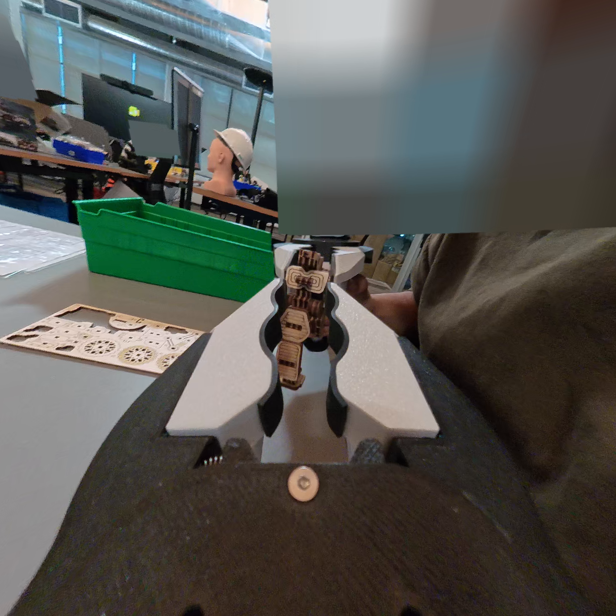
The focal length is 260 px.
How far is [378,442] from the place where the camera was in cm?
6.4

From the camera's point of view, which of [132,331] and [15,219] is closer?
[132,331]

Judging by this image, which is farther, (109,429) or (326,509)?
(109,429)

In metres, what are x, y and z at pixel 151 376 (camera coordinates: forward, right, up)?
(0.248, -0.150, -0.066)

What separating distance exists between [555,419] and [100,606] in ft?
0.666

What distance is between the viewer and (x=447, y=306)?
26.4 cm

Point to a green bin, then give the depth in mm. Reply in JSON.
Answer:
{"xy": [173, 246], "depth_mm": 397}

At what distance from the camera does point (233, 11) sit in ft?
11.299

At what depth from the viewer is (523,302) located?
0.177 meters

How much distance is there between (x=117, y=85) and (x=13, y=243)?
650.2cm

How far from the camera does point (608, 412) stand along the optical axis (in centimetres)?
12.5

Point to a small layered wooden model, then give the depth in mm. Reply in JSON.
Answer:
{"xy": [293, 328], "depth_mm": 145}

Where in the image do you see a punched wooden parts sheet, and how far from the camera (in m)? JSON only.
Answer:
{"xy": [100, 336], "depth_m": 0.273}

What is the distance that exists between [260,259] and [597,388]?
1.270 ft

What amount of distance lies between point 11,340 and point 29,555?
20.1 cm

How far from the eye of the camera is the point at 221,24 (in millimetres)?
3792

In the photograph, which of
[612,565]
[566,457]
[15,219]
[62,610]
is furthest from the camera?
[15,219]

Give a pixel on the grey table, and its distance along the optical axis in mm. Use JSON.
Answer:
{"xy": [50, 416], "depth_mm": 186}

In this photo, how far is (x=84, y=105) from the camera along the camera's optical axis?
477.1 cm

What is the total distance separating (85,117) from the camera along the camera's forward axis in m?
4.850

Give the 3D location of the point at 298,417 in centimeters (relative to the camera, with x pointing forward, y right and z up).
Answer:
(25.3, -0.9, -10.8)
